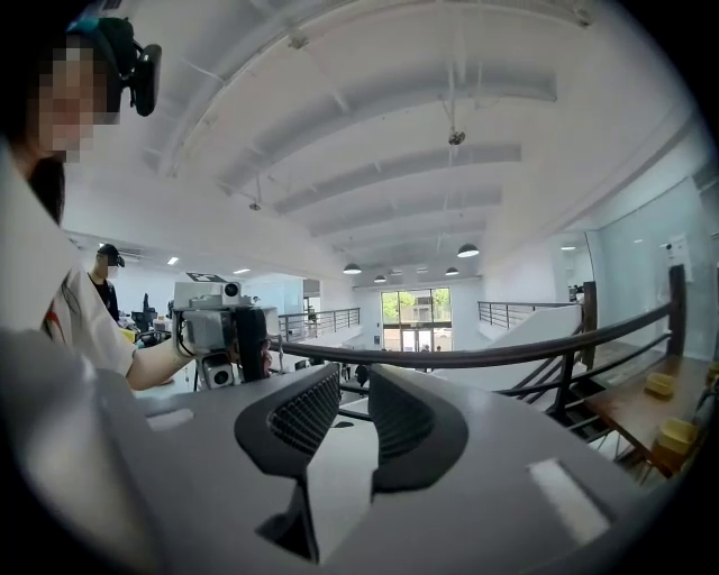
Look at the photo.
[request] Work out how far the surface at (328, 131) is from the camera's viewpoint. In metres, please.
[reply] roughly 1.92 m
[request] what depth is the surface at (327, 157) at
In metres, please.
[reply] roughly 2.51 m
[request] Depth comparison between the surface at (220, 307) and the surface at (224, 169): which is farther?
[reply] the surface at (224, 169)
